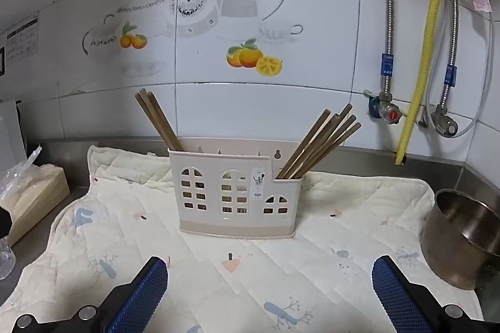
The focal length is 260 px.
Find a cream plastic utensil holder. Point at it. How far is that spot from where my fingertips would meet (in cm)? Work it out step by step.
Where the fingertips would meet: pixel (269, 258), depth ~ 12.9 cm
Cream plastic utensil holder: pixel (227, 188), depth ~ 36.7 cm
Forward = object depth - fingertip depth = 36.7 - 12.9 = 23.8 cm
Right of the fingertips ~ -5.8 cm
Down from the fingertips ~ -3.5 cm
Straight-line distance = sqrt(forward**2 + right**2 + down**2) = sqrt(23.8**2 + (-5.8)**2 + (-3.5)**2) = 24.7 cm
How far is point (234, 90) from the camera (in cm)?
45.0
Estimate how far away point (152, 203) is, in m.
0.465
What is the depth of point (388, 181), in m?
0.485
